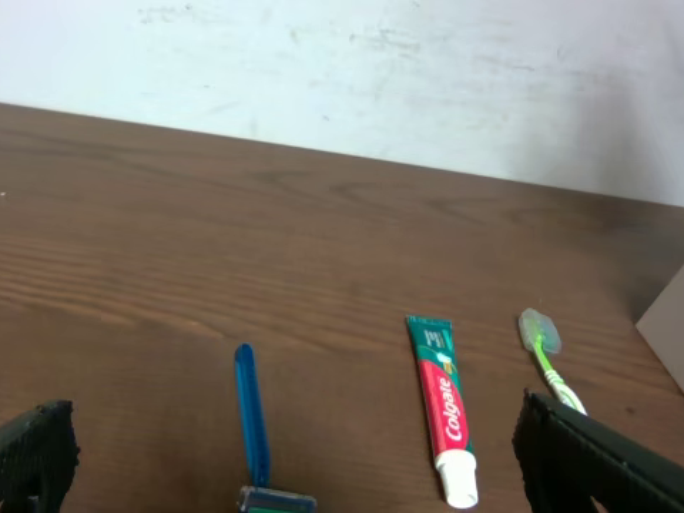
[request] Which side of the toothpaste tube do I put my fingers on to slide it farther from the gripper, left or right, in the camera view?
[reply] Left.
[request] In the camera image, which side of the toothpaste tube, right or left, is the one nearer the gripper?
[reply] Left.
